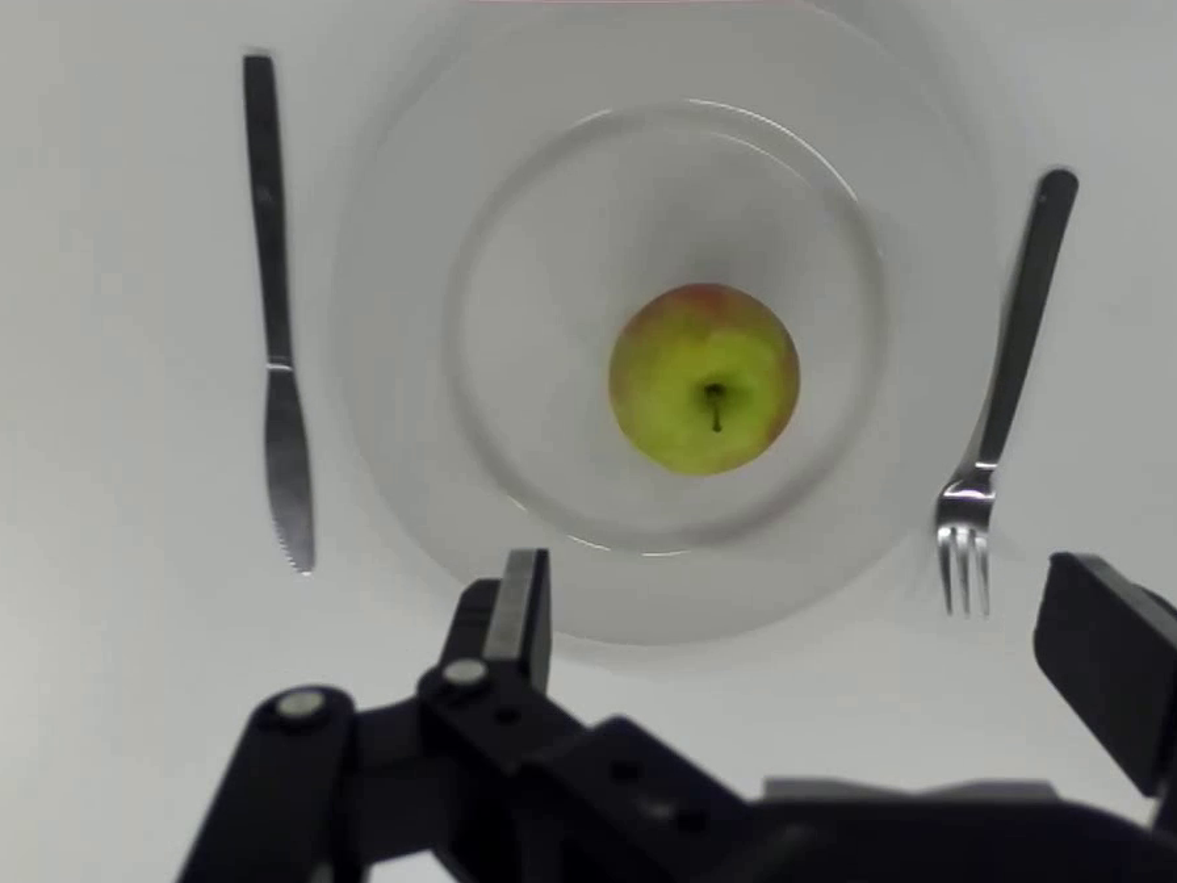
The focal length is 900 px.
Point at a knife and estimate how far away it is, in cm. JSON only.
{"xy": [269, 249], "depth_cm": 34.6}
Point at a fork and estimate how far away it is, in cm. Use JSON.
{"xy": [1023, 316], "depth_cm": 37.5}
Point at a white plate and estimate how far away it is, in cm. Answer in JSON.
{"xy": [562, 302], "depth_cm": 35.7}
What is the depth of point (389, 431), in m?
0.363
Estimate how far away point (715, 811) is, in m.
0.084
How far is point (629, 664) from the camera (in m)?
0.412
